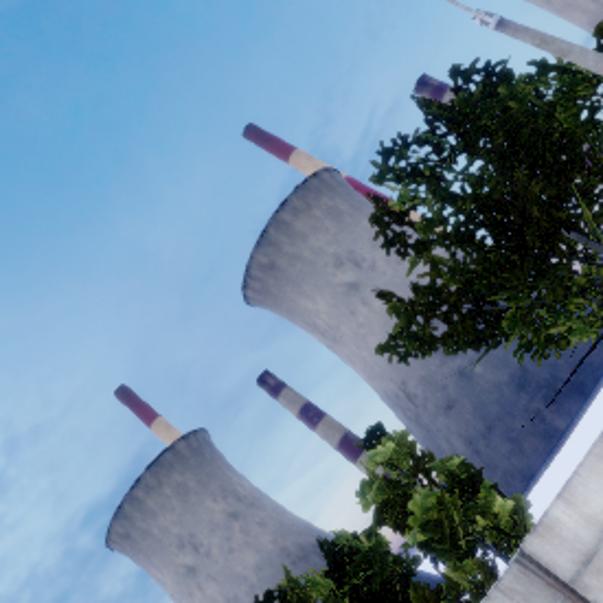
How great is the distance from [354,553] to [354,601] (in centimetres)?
239

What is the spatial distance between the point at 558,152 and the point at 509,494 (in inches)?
2796

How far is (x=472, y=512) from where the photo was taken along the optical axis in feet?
65.8

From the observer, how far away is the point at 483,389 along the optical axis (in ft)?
281

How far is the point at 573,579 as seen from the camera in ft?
46.6

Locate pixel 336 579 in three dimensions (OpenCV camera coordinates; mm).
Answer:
(799, 7953, 22290)

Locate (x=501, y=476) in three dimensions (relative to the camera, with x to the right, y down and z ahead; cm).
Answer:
(2103, 1833, 8455)

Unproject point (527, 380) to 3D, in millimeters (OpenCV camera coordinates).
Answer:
(23886, 7735, 83132)

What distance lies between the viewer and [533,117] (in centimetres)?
1729

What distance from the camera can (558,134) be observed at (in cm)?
1917

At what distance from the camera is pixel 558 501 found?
1414 cm

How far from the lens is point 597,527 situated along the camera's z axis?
13.9 metres

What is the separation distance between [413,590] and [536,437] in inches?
2561

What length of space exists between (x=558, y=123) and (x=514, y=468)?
228 ft

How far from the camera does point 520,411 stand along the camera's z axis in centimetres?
8280

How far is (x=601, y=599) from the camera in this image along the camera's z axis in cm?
1406
